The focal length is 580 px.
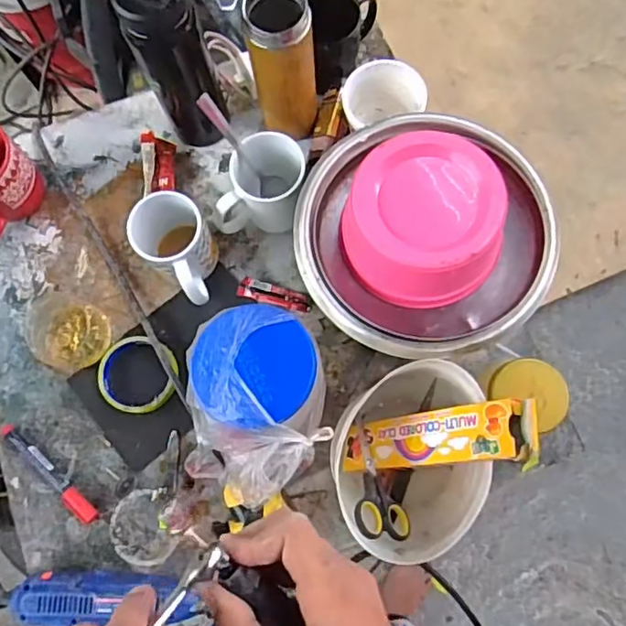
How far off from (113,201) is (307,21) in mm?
328

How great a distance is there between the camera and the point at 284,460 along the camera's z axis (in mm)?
575

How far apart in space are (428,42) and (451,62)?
9.5 cm

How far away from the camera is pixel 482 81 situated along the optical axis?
62.23 inches

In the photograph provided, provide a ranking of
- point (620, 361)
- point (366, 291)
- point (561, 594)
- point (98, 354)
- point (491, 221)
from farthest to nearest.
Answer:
point (620, 361)
point (561, 594)
point (98, 354)
point (366, 291)
point (491, 221)

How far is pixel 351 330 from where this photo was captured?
56.5 cm

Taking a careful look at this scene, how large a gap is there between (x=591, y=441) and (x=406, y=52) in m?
1.156

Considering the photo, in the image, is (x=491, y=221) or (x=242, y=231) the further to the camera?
(x=242, y=231)

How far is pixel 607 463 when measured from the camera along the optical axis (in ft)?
4.423

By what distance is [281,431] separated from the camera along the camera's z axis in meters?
0.543

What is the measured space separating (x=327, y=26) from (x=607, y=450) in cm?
115.0

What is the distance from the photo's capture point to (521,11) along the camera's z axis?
1.540 metres

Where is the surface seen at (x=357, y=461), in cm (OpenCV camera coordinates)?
(4.7, 15.7, 61.6)

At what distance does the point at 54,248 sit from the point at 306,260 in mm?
347

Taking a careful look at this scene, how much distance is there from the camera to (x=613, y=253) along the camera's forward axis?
1429mm

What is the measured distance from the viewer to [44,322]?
67.7 centimetres

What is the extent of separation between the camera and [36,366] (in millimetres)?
688

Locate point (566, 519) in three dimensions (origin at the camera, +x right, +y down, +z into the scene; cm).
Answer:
(58.3, 47.4, 133.8)

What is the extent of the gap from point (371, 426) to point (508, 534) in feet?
2.936

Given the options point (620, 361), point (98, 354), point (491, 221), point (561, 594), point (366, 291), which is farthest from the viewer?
point (620, 361)

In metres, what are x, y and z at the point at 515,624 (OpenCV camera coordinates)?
(0.436, 0.670, 1.254)

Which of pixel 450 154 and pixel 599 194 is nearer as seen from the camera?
pixel 450 154

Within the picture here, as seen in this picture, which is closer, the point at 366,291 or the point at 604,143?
the point at 366,291
